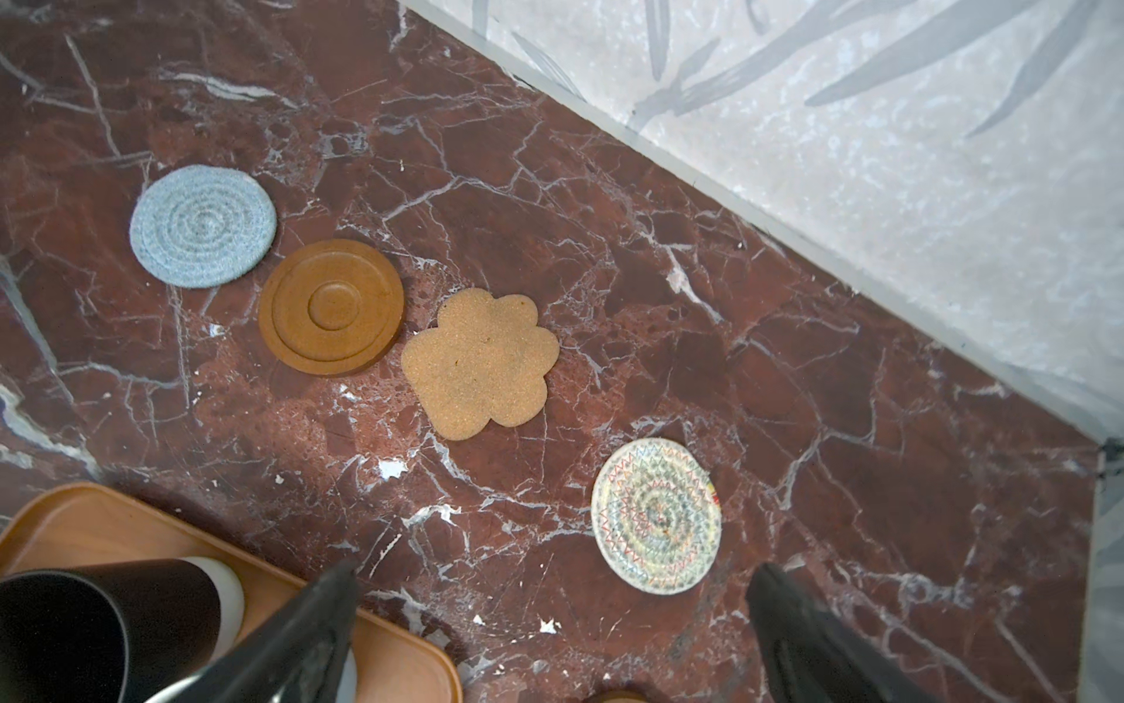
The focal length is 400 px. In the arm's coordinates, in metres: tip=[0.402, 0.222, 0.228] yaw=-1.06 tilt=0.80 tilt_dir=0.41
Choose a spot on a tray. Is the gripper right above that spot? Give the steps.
Tray: at (79, 525)
Where the gripper would land: (511, 525)
Error right in the image ≈ -0.288 m
Error up in the image ≈ 0.002 m
Image right, in the arm's axes = (cos(yaw), sin(yaw)) = (cos(-1.06), sin(-1.06)) = (0.489, -0.872)
Image up, in the arm's axes = (-sin(yaw), cos(yaw)) = (0.872, 0.489)
Move = error right * image right + error up * image up = -0.288 * (0.489, -0.872) + 0.002 * (0.872, 0.489) = (-0.139, 0.252) m
Target = tip + move = (0.402, 0.222) + (-0.139, 0.252) = (0.263, 0.474) m
Distance to move = sqrt((-0.139)^2 + 0.252^2) = 0.288 m
Lined up (within 0.02 m)? 0.288 >= 0.02, so no
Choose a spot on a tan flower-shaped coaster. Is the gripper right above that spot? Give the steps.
Tan flower-shaped coaster: at (477, 362)
Where the gripper would land: (511, 525)
Error right in the image ≈ -0.031 m
Error up in the image ≈ 0.116 m
Image right, in the arm's axes = (cos(yaw), sin(yaw)) = (cos(-1.06), sin(-1.06)) = (0.489, -0.872)
Image up, in the arm's axes = (-sin(yaw), cos(yaw)) = (0.872, 0.489)
Move = error right * image right + error up * image up = -0.031 * (0.489, -0.872) + 0.116 * (0.872, 0.489) = (0.086, 0.084) m
Target = tip + move = (0.402, 0.222) + (0.086, 0.084) = (0.488, 0.306) m
Distance to move = sqrt(0.086^2 + 0.084^2) = 0.120 m
Lined up (within 0.02 m)? 0.120 >= 0.02, so no
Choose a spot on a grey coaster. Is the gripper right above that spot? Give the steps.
Grey coaster: at (205, 215)
Where the gripper would land: (511, 525)
Error right in the image ≈ -0.261 m
Error up in the image ≈ 0.226 m
Image right, in the arm's axes = (cos(yaw), sin(yaw)) = (cos(-1.06), sin(-1.06)) = (0.489, -0.872)
Image up, in the arm's axes = (-sin(yaw), cos(yaw)) = (0.872, 0.489)
Move = error right * image right + error up * image up = -0.261 * (0.489, -0.872) + 0.226 * (0.872, 0.489) = (0.069, 0.338) m
Target = tip + move = (0.402, 0.222) + (0.069, 0.338) = (0.471, 0.560) m
Distance to move = sqrt(0.069^2 + 0.338^2) = 0.345 m
Lined up (within 0.02 m)? 0.345 >= 0.02, so no
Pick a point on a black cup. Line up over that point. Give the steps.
Black cup: at (107, 631)
Where the gripper would land: (511, 525)
Error right in the image ≈ -0.236 m
Error up in the image ≈ -0.051 m
Image right, in the arm's axes = (cos(yaw), sin(yaw)) = (cos(-1.06), sin(-1.06)) = (0.489, -0.872)
Image up, in the arm's axes = (-sin(yaw), cos(yaw)) = (0.872, 0.489)
Move = error right * image right + error up * image up = -0.236 * (0.489, -0.872) + (-0.051) * (0.872, 0.489) = (-0.160, 0.181) m
Target = tip + move = (0.402, 0.222) + (-0.160, 0.181) = (0.242, 0.403) m
Distance to move = sqrt((-0.160)^2 + 0.181^2) = 0.242 m
Already lined up (within 0.02 m)? 0.242 >= 0.02, so no
